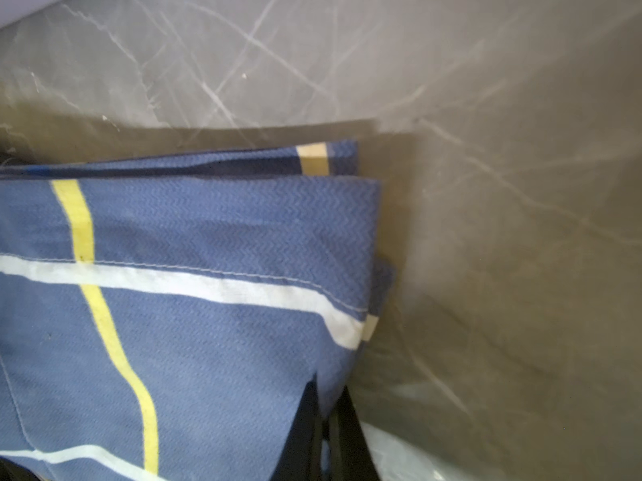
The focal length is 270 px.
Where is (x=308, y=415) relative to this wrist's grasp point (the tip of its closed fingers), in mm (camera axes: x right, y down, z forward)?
(-4, -4, -18)

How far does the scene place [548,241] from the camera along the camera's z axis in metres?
0.06

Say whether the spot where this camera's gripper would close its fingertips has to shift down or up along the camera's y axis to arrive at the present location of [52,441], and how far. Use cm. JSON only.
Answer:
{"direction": "down", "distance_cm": 5.3}

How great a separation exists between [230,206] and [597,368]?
0.10 meters

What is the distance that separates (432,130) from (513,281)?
41mm

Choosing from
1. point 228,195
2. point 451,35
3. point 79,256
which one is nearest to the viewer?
point 451,35

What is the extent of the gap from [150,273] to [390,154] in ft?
0.29

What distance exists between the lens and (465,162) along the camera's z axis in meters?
0.07

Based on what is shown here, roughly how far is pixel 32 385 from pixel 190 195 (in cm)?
15.2

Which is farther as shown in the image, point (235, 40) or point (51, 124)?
point (51, 124)

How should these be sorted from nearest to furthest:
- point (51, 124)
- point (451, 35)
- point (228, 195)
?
point (451, 35) → point (228, 195) → point (51, 124)

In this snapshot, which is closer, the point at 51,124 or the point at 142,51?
the point at 142,51

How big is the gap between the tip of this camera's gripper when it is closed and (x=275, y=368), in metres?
0.02

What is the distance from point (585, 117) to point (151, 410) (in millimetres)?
173

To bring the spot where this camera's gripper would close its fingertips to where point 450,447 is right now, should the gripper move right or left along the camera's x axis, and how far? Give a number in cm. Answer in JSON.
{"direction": "right", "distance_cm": 4.0}

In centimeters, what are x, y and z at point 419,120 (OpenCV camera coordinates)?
(2.5, -2.8, 6.9)

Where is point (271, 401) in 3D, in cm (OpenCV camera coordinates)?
(-1.8, 5.5, 9.9)

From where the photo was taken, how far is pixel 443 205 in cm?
7.1

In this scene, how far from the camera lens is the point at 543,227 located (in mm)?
63

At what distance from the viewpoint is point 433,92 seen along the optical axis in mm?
66

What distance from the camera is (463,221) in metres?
0.07

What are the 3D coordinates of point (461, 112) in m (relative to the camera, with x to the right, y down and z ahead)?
(0.034, -0.029, 0.065)

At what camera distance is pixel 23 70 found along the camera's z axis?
137 millimetres

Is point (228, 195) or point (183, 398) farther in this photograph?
point (183, 398)

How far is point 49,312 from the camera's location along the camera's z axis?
12.0cm

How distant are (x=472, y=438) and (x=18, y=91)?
252mm

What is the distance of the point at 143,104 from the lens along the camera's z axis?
0.11m
